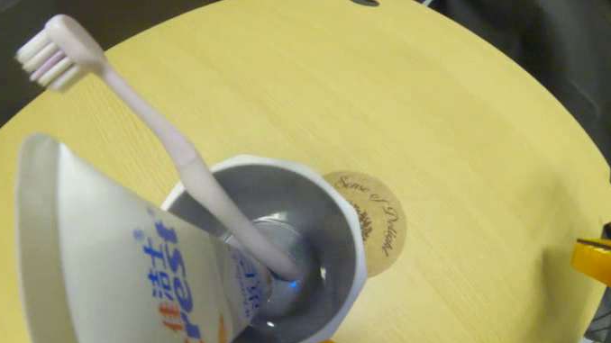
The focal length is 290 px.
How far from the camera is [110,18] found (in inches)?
13.69

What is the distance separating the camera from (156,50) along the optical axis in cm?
40.3

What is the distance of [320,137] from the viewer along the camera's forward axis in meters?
0.321

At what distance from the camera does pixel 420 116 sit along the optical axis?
1.147ft

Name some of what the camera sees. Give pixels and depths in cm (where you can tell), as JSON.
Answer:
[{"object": "cup", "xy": [324, 232]}, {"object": "coaster", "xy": [379, 221], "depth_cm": 27.2}]

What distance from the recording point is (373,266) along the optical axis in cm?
25.0

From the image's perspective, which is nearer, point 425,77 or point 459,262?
point 459,262

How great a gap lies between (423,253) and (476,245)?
72mm

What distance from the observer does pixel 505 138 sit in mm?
351

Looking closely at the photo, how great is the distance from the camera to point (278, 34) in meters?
0.422

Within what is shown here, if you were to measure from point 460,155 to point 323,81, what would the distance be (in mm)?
205

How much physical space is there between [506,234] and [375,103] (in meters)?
0.245

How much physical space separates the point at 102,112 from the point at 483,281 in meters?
0.544

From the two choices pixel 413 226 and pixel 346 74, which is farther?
pixel 346 74

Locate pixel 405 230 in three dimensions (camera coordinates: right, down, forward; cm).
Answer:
(10.1, 6.3, 26.9)

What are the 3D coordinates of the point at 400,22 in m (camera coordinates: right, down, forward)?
(0.196, -0.341, 0.479)

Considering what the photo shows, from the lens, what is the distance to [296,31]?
1.408 ft

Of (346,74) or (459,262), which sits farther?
(346,74)
